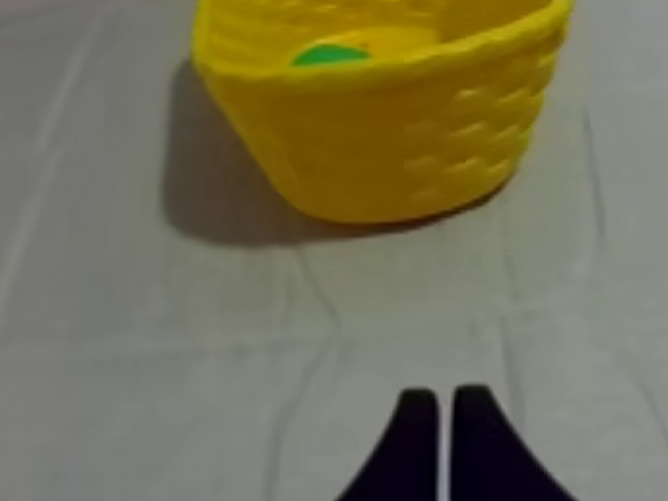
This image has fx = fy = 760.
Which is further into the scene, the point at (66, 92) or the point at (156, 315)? point at (66, 92)
